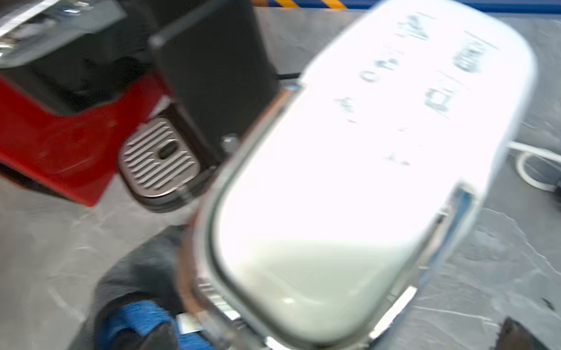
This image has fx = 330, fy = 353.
Which one's nearer, point (x=493, y=144) or point (x=151, y=119)?
Options: point (x=493, y=144) | point (x=151, y=119)
Answer:
point (x=493, y=144)
Give an estimate of the distance between point (x=429, y=200) and point (x=501, y=291).
Options: 4.8 inches | 9.9 inches
Answer:
9.9 inches
Distance of point (x=164, y=55) relative to point (x=41, y=281)?
Options: 5.0 inches | 11.0 inches
Answer:
11.0 inches
Tell me how much more distant point (x=164, y=55) is than point (x=429, y=200).
Options: 12.7 inches | 19.0 inches | 5.6 inches | 8.4 inches
Answer:
5.6 inches
For point (x=41, y=281) and point (x=501, y=291), whose distance to the camera is larger?
Options: point (x=41, y=281) | point (x=501, y=291)
Answer:
point (x=41, y=281)
At what distance from the camera does point (x=186, y=177) appear?
Options: 29.4 inches | 4.9 inches | 16.2 inches | 8.9 inches
Answer:
16.2 inches
